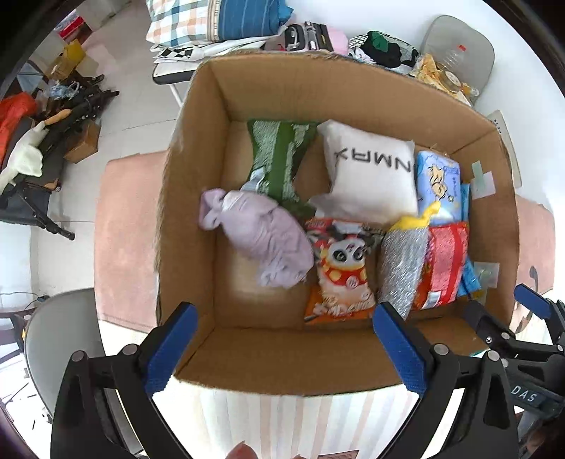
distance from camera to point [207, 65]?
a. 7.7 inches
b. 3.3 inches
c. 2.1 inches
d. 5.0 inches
d.
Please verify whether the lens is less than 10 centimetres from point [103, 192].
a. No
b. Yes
a.
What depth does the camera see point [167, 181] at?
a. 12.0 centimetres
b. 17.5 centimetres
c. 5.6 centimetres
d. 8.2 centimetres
a.
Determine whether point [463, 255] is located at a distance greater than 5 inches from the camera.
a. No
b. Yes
b.
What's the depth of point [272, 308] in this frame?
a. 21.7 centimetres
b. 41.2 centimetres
a.
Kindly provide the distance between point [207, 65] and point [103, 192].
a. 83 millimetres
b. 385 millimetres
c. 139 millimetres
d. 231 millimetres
d.
